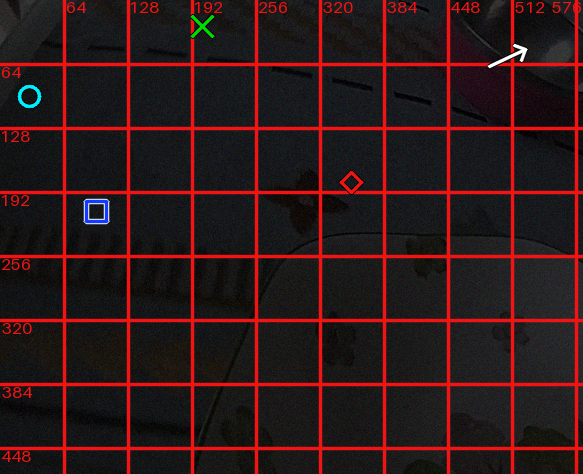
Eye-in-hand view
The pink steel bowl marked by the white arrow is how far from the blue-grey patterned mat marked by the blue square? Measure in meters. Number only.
0.300

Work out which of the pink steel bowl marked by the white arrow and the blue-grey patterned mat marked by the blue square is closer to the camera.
blue-grey patterned mat

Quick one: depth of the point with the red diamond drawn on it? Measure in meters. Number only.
0.296

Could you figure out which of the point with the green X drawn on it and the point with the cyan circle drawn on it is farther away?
point with the green X drawn on it

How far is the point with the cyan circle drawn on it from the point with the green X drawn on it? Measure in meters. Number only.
0.121

